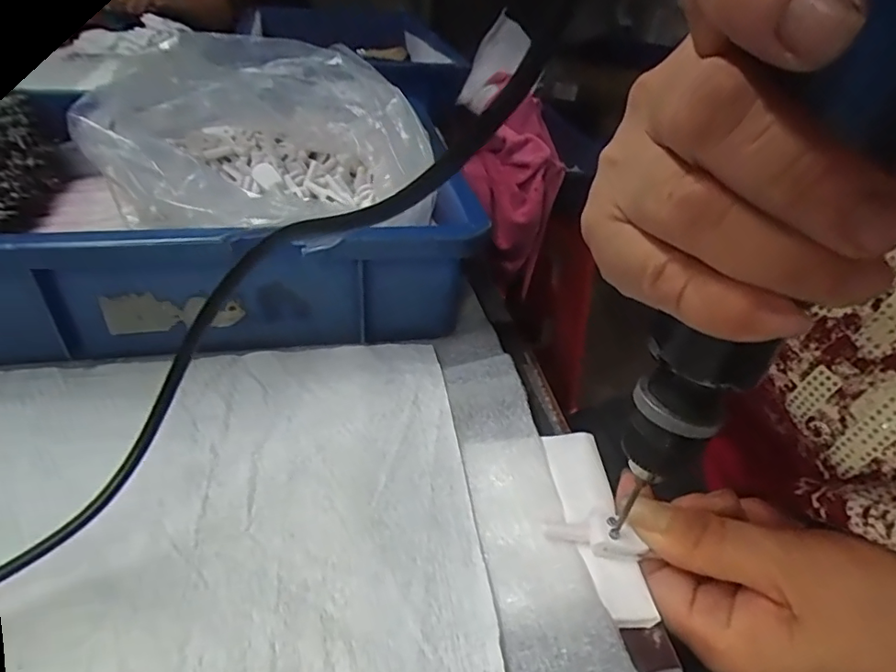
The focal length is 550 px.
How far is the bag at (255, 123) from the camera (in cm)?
33.7
